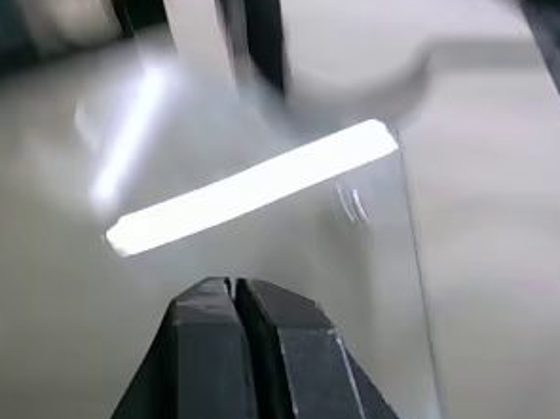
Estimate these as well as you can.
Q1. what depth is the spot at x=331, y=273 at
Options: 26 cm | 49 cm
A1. 26 cm

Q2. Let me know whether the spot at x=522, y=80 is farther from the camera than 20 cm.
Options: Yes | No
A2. Yes

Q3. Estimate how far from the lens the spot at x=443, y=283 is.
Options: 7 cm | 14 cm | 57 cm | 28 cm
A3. 28 cm

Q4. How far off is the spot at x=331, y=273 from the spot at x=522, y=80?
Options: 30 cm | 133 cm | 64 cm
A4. 30 cm

